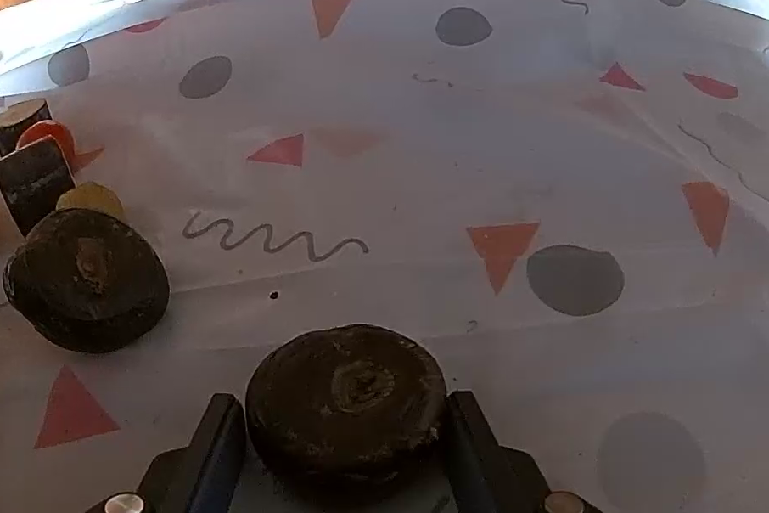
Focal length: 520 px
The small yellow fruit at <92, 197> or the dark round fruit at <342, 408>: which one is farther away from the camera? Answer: The small yellow fruit
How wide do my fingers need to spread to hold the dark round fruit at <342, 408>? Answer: Roughly 4.2cm
